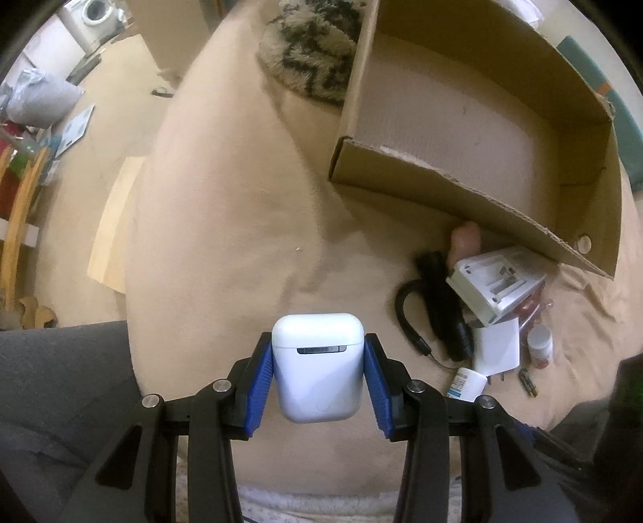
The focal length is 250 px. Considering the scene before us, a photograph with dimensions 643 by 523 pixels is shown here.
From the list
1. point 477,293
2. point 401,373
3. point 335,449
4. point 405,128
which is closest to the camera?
point 401,373

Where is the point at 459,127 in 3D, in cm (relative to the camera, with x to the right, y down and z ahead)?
(12.9, -13.3, 17.0)

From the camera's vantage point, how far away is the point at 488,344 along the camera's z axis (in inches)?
5.82

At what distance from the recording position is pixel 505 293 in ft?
0.408

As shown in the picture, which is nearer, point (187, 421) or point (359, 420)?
point (187, 421)

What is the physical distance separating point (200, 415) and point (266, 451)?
0.409 feet

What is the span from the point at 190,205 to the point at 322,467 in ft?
0.734

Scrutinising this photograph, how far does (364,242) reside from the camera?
0.552ft

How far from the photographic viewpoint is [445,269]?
164 mm

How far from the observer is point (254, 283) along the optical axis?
0.161m

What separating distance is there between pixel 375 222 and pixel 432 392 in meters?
0.125

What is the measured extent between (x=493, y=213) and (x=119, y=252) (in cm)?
70.6

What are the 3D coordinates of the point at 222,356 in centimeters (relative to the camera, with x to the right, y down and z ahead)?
(-6.6, 5.6, 15.4)

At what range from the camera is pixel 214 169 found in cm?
16.7

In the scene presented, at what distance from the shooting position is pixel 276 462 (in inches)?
5.76

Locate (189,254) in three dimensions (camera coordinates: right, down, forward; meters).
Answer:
(-0.092, -0.014, 0.160)

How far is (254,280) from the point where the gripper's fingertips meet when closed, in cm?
6.0

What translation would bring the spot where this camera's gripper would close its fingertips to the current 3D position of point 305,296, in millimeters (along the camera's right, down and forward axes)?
(-8, -20, 32)

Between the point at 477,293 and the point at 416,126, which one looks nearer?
the point at 477,293

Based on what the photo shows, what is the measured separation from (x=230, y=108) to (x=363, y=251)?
0.171m

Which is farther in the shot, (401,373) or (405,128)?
(405,128)

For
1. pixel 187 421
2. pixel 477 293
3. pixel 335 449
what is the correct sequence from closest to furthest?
pixel 187 421 → pixel 477 293 → pixel 335 449

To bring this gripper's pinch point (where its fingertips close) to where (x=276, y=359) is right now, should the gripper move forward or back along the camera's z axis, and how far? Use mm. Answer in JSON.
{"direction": "back", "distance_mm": 27}

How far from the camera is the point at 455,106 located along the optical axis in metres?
0.166

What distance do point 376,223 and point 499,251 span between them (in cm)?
10.6

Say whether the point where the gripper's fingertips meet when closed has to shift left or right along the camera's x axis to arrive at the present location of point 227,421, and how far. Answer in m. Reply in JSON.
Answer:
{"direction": "left", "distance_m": 0.028}

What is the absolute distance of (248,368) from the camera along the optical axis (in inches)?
3.47
